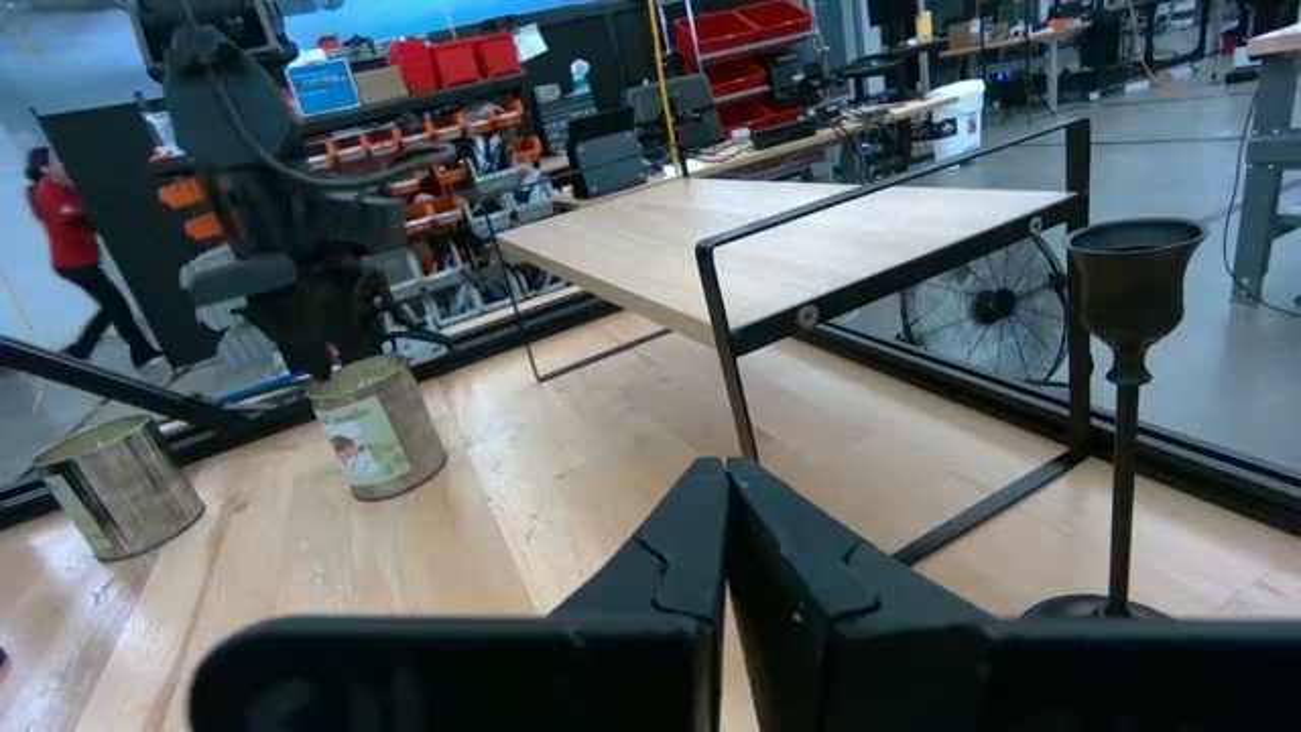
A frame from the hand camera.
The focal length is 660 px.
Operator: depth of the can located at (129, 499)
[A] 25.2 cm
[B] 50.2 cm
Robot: B
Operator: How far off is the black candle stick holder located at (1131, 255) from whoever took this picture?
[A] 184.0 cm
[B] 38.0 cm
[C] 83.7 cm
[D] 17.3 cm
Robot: D
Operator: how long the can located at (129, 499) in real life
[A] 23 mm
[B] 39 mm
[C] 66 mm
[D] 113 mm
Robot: D
